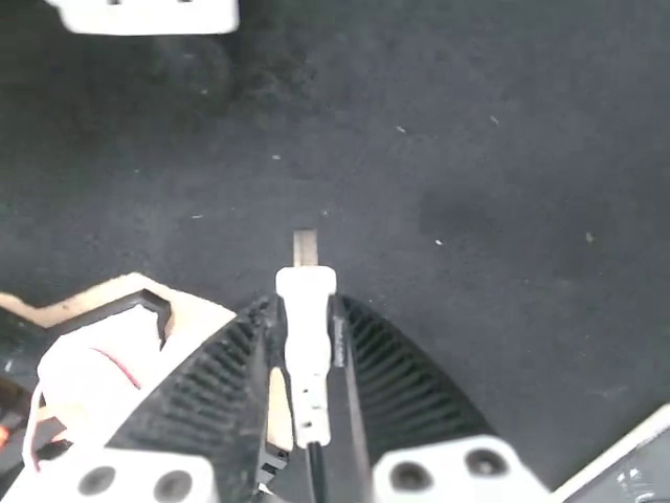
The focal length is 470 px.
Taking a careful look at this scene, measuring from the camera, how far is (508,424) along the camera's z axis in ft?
0.768

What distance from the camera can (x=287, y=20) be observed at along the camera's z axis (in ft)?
0.510

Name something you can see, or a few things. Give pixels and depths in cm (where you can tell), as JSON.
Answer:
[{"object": "white two-prong plug", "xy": [305, 304], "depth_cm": 12.8}, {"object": "socket block", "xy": [141, 14]}]

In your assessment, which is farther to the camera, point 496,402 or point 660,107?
point 496,402

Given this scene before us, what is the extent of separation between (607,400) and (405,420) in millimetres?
184

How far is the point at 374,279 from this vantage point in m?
0.201

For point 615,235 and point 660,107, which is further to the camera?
point 615,235

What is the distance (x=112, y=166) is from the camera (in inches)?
7.12

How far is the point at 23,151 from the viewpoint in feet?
0.589

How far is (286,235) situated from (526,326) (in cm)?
11.1

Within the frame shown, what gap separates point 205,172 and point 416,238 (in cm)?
8.5

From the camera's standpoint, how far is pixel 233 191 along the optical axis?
184 millimetres

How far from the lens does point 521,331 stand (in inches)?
8.18

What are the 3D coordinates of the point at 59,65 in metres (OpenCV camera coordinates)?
(-0.093, -0.062, 0.165)

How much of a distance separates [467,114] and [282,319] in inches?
3.85

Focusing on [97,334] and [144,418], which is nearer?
[144,418]

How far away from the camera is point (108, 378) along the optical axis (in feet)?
0.723

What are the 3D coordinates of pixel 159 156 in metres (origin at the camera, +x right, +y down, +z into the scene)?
(-0.063, -0.033, 0.178)
